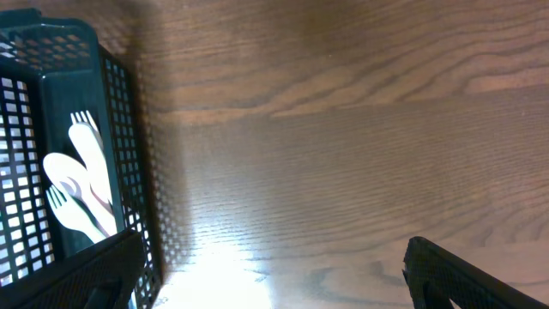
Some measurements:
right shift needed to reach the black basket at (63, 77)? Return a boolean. false
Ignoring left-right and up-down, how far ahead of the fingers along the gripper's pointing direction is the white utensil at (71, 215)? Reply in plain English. Around 15.9 centimetres forward.
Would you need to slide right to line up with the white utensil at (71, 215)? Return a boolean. false
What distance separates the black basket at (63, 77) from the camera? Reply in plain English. That's 30.4 centimetres.
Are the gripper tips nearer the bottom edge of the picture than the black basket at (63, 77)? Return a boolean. True.
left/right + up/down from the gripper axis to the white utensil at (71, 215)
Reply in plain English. You'd move 20.8 centimetres left and 10.6 centimetres down.
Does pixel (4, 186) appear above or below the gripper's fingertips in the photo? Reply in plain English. Pixel (4, 186) appears above the gripper's fingertips in the photo.
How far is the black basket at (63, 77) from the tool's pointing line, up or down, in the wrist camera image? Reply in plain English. 2.1 centimetres up relative to the gripper axis.
